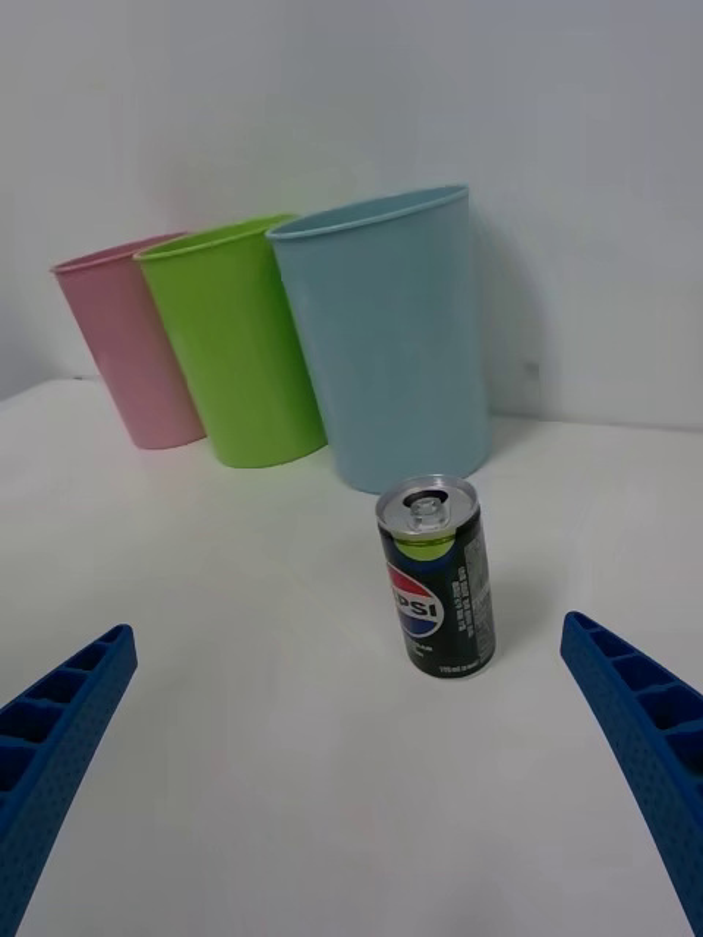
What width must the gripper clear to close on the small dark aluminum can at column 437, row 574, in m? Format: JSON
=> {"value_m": 0.051}
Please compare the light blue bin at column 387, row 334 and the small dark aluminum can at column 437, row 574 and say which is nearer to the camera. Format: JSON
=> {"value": "small dark aluminum can"}
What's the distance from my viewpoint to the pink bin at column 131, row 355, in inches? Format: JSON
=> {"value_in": 24.9}
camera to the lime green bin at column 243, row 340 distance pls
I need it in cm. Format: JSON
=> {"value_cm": 52.5}
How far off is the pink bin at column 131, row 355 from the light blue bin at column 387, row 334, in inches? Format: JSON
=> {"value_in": 13.4}
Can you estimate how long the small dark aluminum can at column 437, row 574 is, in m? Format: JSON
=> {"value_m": 0.113}
